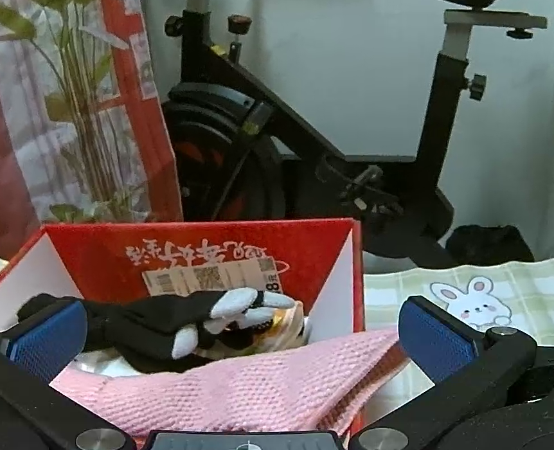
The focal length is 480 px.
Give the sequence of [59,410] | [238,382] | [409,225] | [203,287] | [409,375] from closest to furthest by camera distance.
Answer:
1. [59,410]
2. [238,382]
3. [409,375]
4. [203,287]
5. [409,225]

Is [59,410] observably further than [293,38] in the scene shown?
No

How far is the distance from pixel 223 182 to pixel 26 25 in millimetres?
625

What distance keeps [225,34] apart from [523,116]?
0.797 metres

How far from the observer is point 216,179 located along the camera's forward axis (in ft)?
3.946

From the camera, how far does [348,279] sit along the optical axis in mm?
348

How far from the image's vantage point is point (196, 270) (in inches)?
17.17

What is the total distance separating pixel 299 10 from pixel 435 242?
0.696m

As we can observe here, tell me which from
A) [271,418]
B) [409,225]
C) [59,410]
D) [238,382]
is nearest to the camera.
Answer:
[59,410]

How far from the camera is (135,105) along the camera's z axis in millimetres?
983

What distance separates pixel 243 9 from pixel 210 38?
270 mm

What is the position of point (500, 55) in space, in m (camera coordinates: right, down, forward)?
(0.560, -0.405, 1.042)

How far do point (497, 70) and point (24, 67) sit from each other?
1.057 meters

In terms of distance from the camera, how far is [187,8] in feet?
3.340

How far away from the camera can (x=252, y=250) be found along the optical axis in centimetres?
41.8

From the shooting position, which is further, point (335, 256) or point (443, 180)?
point (443, 180)

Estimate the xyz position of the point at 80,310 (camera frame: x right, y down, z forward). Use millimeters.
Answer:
(-53, 24, 122)

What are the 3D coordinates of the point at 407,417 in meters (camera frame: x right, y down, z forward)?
(0.019, 0.028, 0.065)

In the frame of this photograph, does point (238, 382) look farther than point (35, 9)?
No

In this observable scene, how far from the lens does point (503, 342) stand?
0.086 meters

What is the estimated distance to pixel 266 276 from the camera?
0.428 m

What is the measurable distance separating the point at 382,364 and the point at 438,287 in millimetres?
289

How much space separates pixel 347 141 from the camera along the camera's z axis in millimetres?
1322
